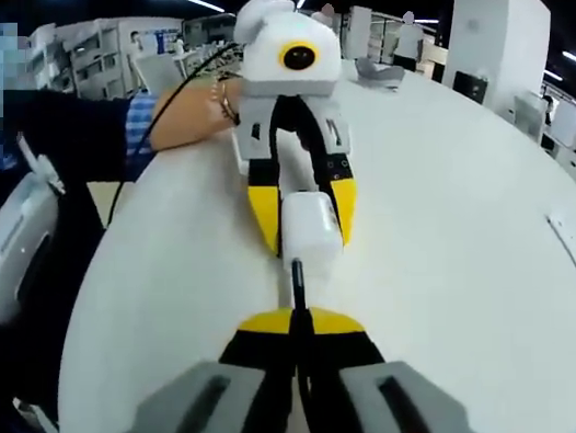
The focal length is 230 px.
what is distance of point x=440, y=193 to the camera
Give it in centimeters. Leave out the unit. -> 22.2
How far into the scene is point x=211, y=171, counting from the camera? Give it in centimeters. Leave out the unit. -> 24.9
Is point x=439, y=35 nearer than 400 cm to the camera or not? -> Yes.
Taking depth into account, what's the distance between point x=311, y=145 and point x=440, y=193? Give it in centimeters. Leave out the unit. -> 16.1
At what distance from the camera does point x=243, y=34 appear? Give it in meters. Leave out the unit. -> 0.138
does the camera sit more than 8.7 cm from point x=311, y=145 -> Yes.
